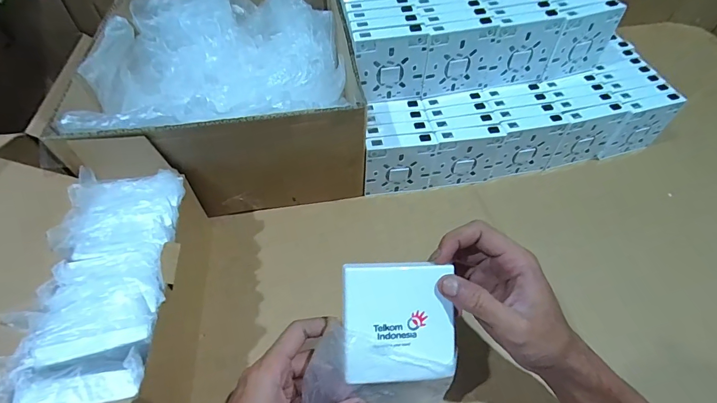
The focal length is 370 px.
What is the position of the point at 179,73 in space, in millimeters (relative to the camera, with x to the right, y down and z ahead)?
(-225, -162, 461)

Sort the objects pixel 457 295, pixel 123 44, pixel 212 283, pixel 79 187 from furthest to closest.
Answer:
pixel 123 44 > pixel 212 283 > pixel 79 187 > pixel 457 295

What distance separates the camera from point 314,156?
41.8 centimetres

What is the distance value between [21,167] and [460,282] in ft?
1.36

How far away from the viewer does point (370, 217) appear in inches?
18.92

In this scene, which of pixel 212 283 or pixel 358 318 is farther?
pixel 212 283

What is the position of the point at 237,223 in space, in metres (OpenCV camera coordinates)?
(-0.152, 0.028, 0.461)

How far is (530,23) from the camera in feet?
1.44

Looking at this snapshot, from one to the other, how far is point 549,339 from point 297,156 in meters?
0.30

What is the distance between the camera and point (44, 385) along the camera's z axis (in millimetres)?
258

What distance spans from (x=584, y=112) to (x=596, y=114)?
15 mm

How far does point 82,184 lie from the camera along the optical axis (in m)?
0.36

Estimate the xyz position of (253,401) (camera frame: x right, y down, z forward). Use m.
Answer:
(-0.073, 0.140, 0.256)

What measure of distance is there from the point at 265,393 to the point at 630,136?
0.56 m

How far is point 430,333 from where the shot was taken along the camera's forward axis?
0.28 metres

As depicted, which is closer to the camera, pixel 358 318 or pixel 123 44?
pixel 358 318

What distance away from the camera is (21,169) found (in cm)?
34.9

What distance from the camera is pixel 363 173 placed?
45.8 cm

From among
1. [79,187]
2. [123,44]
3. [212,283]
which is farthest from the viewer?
[123,44]

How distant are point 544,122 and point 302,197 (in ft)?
1.04

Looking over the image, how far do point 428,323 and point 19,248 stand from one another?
14.67 inches

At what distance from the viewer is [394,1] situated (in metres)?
0.46
